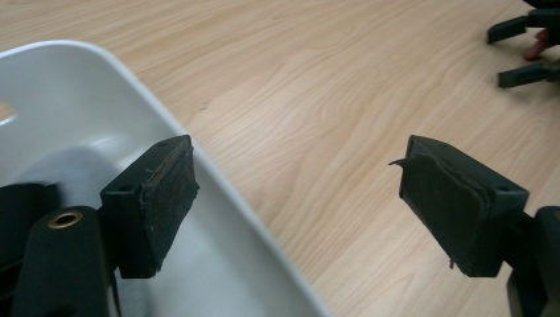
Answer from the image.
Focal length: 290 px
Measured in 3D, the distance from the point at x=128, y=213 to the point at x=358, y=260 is 20 centimetres.
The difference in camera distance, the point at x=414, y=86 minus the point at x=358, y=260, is 10 centimetres.
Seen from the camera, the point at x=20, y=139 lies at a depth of 20 centimetres.
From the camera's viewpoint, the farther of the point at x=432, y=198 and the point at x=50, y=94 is the point at x=50, y=94.
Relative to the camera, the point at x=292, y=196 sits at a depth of 25 centimetres.
